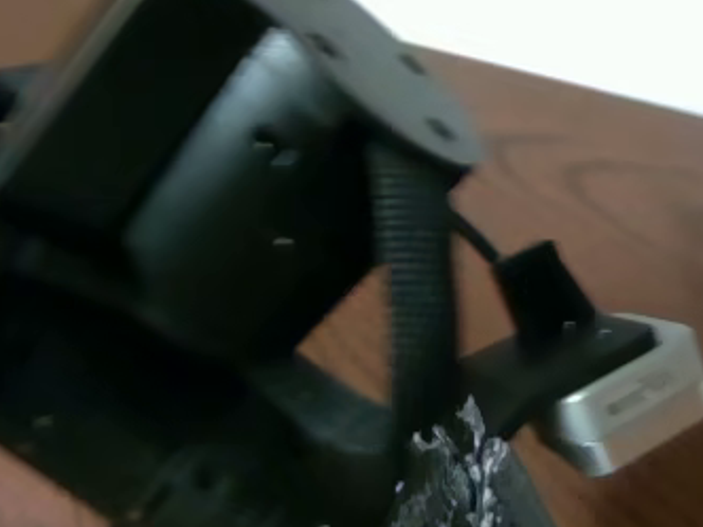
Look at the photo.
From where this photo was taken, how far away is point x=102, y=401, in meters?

About 0.138m from the camera.

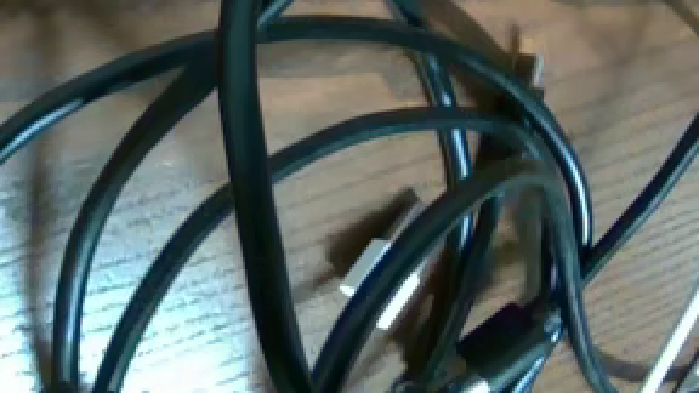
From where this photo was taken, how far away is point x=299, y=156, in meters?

About 0.157m from the camera.

